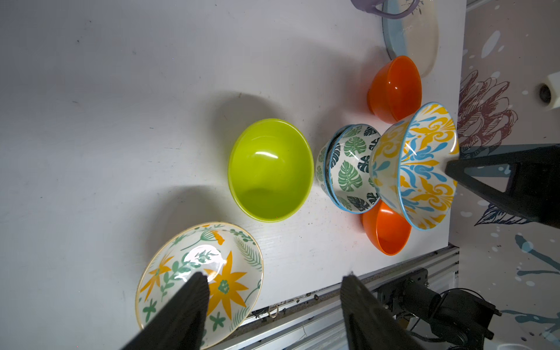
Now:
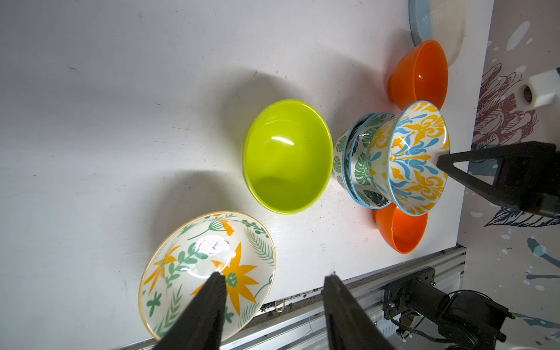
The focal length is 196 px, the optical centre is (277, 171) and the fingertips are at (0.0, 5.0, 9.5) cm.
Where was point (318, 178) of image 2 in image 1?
[301, 187]
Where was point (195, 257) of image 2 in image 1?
[189, 266]
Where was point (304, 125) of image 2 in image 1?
[286, 140]
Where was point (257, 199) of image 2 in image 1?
[242, 209]
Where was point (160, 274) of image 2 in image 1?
[155, 283]
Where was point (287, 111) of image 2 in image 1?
[270, 129]
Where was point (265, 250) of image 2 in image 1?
[253, 257]
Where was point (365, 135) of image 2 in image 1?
[345, 145]
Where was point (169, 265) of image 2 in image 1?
[164, 274]
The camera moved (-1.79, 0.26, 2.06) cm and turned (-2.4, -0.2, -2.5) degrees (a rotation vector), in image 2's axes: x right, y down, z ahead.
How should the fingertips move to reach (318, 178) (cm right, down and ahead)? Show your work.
Match in image 1: (301, 187)
Lens distortion: small
Corrected for the turn = (301, 187) rotated by (2.4, 0.2, 2.5) degrees = (301, 180)
Disparity in x = 301 − 318 = -17 px
Pixels from centre = 301 − 277 = 24 px
Depth = (focal length × move right − pixels from centre × move ahead) ÷ disparity = (196 × (-1.79) − 24 × 2.06) ÷ (-17) = (-350.84 − 49.44) ÷ (-17) = -400.28 ÷ (-17) = 23.5 cm
Right of the camera = (x − centre x) × depth ÷ focal length = (318 − 277) × 23.5 ÷ 196 = 4.9 cm
Down from the camera = (y − centre y) × depth ÷ focal length = (178 − 171) × 23.5 ÷ 196 = 0.8 cm
Offset = (right, down, depth) − fingertips = (4.9, 0.8, 23.5) − (0.0, 5.0, 9.5) = (4.9, -4.2, 14.0) cm
Between the fingers? no
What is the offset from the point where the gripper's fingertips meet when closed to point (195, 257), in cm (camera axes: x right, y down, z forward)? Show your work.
Match in image 1: (189, 266)
Lens distortion: small
Corrected for the turn = (189, 266) rotated by (2.4, 0.2, 2.5) degrees = (188, 252)
Disparity in x = 188 − 195 = -7 px, too small to triangulate
Depth by eye ≈ 21.4 cm
Right of the camera ≈ -8.9 cm
Down from the camera ≈ 8.8 cm
Offset = (right, down, depth) − fingertips = (-8.9, 8.8, 21.4) − (0.0, 5.0, 9.5) = (-8.9, 3.8, 11.9) cm
Between the fingers? no
